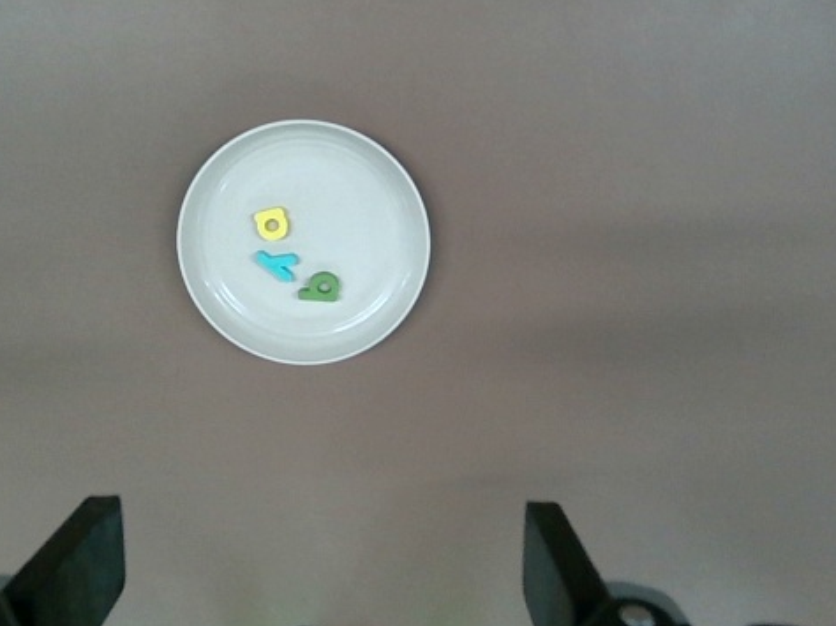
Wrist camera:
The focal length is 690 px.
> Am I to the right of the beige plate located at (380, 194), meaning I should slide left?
No.
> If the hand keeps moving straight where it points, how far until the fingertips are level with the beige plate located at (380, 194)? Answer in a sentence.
The along-axis distance from the fingertips to the beige plate located at (380, 194) works out to 391 mm.
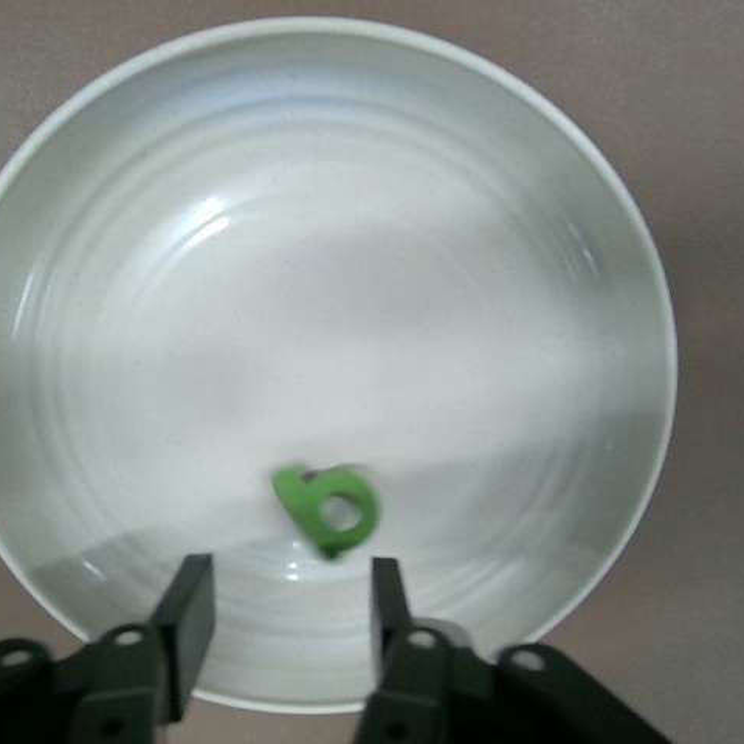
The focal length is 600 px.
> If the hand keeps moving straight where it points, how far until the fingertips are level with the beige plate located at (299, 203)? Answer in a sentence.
The along-axis distance from the fingertips to the beige plate works out to 13 mm.
